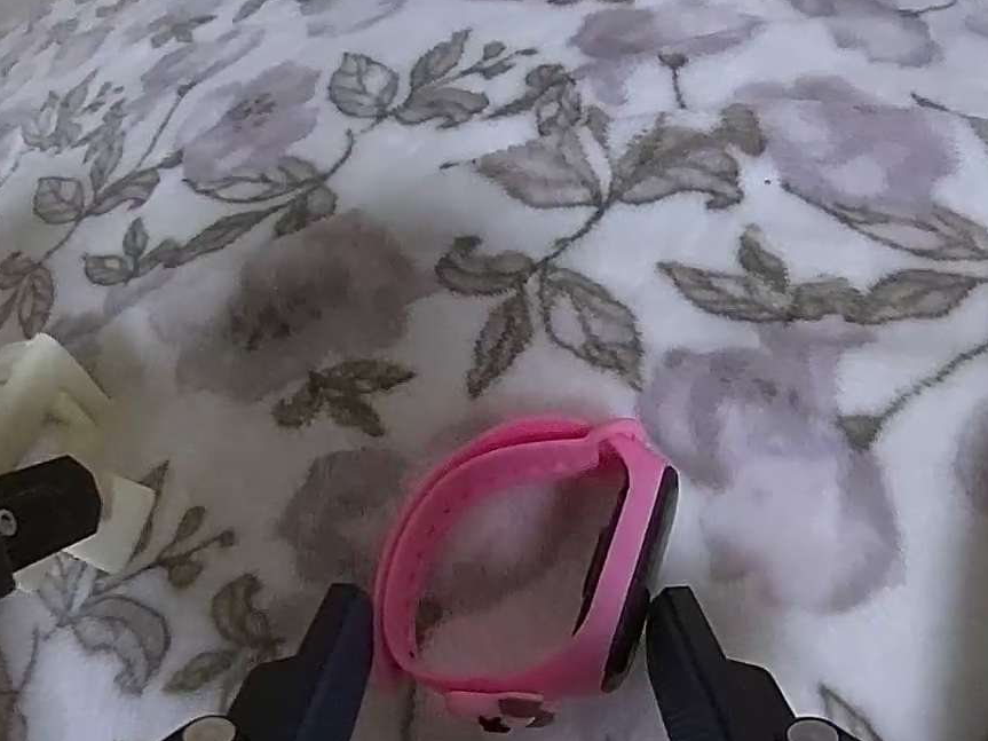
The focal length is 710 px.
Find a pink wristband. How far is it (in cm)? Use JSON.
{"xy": [543, 448], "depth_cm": 13.3}
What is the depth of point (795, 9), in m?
0.21
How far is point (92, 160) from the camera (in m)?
0.26
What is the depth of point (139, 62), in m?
0.30
